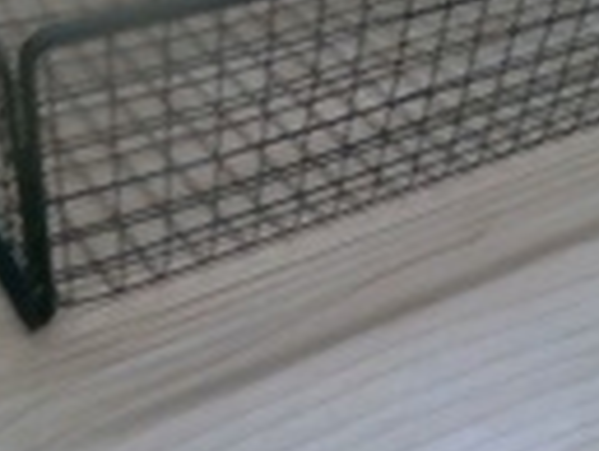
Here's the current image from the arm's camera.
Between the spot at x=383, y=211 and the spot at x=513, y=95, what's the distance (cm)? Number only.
8
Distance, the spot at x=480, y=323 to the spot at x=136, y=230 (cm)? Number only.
10
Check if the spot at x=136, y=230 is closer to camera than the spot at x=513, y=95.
yes
